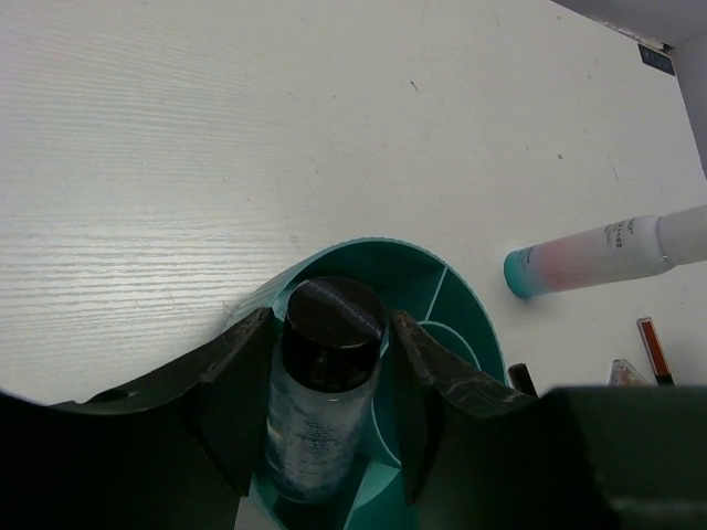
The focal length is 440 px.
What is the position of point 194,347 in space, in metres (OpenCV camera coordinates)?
(-0.086, 0.045, 0.249)

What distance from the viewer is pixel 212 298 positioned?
0.260 m

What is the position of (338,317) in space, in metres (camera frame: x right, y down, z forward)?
(-0.002, 0.015, 0.132)

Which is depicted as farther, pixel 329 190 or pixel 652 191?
pixel 652 191

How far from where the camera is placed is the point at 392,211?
0.343 meters

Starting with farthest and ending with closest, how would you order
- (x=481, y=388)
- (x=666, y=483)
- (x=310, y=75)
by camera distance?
(x=310, y=75) > (x=481, y=388) > (x=666, y=483)

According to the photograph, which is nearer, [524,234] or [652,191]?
[524,234]

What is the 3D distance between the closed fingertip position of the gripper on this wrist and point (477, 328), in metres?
0.118

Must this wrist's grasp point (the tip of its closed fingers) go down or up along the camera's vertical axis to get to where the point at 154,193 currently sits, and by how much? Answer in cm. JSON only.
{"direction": "up", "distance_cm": 6.1}

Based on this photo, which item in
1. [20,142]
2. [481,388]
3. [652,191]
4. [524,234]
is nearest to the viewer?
[481,388]

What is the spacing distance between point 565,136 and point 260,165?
0.377m

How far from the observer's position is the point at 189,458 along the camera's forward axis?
0.242 ft

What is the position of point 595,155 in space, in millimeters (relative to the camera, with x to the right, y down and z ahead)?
(304, -138, 521)

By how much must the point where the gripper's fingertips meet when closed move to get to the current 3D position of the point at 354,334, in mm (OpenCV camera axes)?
(8, 2, -21)

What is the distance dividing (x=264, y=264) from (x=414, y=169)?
0.526ft

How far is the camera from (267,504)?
16.2cm

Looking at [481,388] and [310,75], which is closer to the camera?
[481,388]

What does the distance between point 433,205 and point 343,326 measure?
0.846 feet

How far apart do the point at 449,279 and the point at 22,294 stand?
0.217m

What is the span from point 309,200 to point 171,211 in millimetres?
94

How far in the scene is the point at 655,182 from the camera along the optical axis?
585 mm

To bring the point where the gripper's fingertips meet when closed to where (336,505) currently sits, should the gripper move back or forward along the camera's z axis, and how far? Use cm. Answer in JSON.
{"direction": "forward", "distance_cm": 2.7}

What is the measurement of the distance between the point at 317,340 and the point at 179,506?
59 millimetres

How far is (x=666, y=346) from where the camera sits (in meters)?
0.513

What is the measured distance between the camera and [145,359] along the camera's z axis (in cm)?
23.5

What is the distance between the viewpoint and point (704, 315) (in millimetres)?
578

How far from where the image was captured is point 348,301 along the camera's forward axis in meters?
0.137
